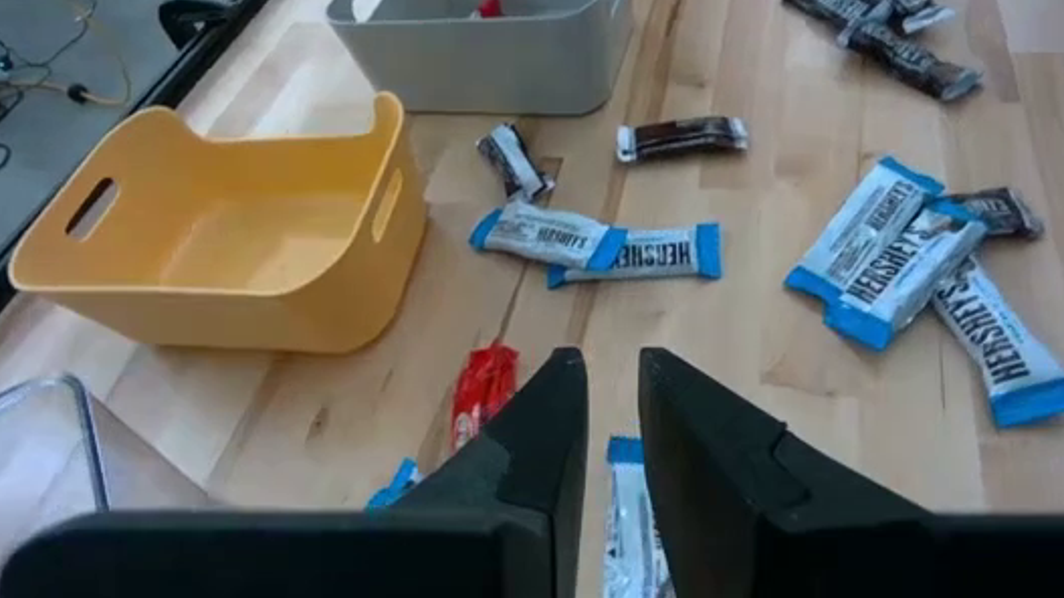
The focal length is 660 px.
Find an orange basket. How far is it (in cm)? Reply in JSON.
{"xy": [235, 243], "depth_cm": 43.0}
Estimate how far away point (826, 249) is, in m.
0.329
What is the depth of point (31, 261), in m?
0.348
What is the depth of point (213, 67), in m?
0.583
